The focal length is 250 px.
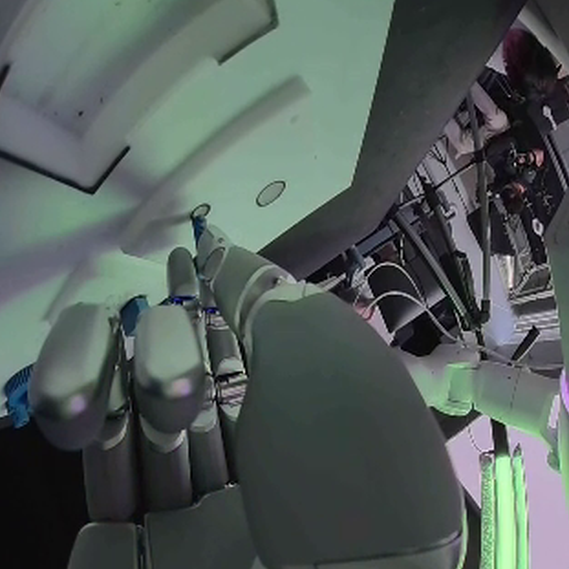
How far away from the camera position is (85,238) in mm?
92

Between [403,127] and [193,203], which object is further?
[403,127]

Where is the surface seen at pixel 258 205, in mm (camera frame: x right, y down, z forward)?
(-18, -45, 173)

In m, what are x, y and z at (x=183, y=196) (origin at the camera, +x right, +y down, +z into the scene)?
(-0.048, -0.036, 0.113)

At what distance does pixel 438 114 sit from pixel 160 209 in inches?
10.48

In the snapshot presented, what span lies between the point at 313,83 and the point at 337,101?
2.7 centimetres

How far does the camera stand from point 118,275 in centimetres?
13.1

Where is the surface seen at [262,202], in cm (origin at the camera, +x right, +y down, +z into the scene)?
(-1.5, -4.7, 17.2)

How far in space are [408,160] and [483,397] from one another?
39.6 cm

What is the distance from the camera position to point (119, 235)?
0.11 metres

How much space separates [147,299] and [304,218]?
0.576 feet

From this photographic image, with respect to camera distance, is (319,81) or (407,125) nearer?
(319,81)

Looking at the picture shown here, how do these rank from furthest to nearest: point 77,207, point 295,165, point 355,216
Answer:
point 355,216 → point 295,165 → point 77,207

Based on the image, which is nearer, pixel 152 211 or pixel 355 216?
pixel 152 211

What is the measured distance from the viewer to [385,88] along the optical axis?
0.465ft

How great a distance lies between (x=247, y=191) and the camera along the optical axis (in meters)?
0.15

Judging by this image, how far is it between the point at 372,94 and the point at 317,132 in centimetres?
4.1

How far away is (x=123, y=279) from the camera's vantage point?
13.8 centimetres

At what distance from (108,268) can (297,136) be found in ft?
0.40

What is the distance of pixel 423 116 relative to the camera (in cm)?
20.2

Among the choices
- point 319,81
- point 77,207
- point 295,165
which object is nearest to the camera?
point 77,207

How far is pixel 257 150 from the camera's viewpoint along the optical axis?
0.12 meters

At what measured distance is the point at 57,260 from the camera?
0.09 metres
